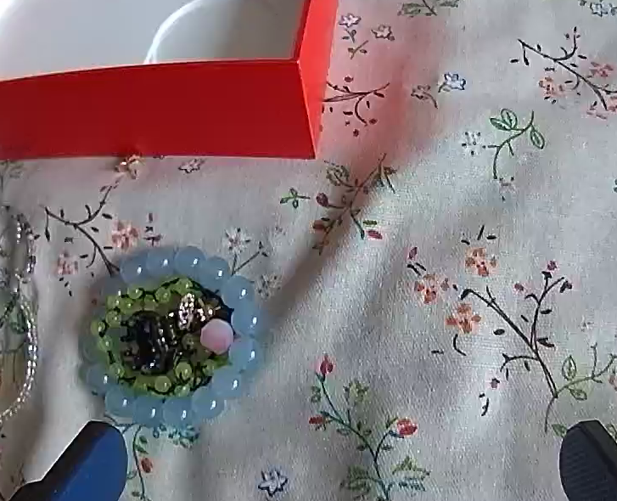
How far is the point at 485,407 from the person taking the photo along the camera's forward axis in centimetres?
15.7

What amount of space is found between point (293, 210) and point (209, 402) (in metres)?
0.07

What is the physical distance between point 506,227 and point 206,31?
13.6 centimetres

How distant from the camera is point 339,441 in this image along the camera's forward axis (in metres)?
0.16

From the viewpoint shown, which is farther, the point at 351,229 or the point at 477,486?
the point at 351,229

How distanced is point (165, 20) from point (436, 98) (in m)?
0.12

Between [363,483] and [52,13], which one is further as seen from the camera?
[52,13]

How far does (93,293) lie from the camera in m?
0.19

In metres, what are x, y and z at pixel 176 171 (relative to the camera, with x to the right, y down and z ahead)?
(-0.053, -0.032, 0.205)

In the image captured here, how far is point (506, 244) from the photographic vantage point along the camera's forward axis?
17.2cm

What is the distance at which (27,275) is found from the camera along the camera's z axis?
0.20 metres

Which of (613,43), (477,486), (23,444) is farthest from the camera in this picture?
(613,43)

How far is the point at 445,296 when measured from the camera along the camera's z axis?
16.9 cm

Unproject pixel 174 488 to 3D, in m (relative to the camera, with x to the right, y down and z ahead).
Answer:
(-0.048, 0.082, 0.164)

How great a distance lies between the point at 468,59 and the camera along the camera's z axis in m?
0.20

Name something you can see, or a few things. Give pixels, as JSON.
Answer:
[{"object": "blue bead bracelet", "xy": [173, 345]}]

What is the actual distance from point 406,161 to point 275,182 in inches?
1.96

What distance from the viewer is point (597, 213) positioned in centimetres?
17.2
